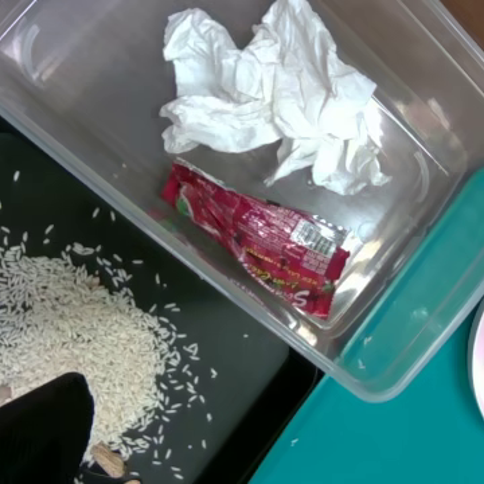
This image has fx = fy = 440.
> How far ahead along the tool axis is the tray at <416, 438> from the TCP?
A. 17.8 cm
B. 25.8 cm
A. 17.8 cm
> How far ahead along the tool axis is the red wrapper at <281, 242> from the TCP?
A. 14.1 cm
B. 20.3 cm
B. 20.3 cm
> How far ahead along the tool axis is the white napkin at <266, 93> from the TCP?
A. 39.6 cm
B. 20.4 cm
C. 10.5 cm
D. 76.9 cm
B. 20.4 cm
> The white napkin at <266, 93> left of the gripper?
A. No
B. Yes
B. Yes
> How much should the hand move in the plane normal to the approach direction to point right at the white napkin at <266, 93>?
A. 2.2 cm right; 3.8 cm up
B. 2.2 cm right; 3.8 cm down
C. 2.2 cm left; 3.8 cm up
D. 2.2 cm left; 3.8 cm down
C. 2.2 cm left; 3.8 cm up
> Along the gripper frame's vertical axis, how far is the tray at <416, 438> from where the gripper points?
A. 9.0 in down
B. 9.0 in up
A. 9.0 in down
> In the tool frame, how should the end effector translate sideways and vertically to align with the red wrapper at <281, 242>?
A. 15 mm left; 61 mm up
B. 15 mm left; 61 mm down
B. 15 mm left; 61 mm down
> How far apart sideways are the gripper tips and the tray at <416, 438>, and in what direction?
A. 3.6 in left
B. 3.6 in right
B. 3.6 in right
